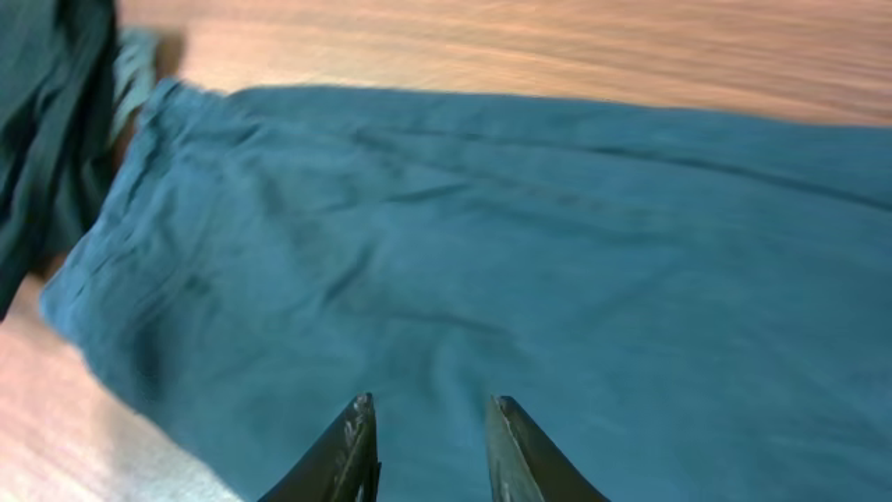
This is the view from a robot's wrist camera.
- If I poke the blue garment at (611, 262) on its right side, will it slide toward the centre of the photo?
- yes
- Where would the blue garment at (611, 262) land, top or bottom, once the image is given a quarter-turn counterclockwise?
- top
